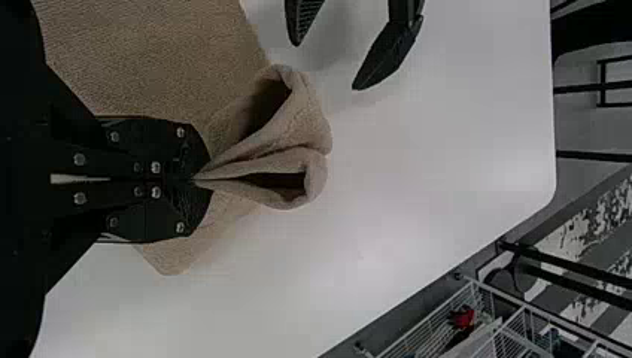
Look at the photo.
Query: Estimate how far point (459, 302) lies from point (516, 85) in the physical scene.
Result: 61.5 in
Query: Where along the depth axis is point (459, 302), counting from the camera?
Result: 69.7 in
Query: I want to know how far point (400, 149) is from the camera.
Result: 16.7 in
Query: Has point (52, 161) got more than 2 in of space between it and the camera?
Result: Yes
Query: Does point (158, 87) appear closer to the camera than point (528, 227) in this picture?
Result: Yes
Query: Quick one: depth of point (559, 123)?
Result: 82.7 in
Query: What distance is point (516, 85) from the camera at?
Result: 20.8 in
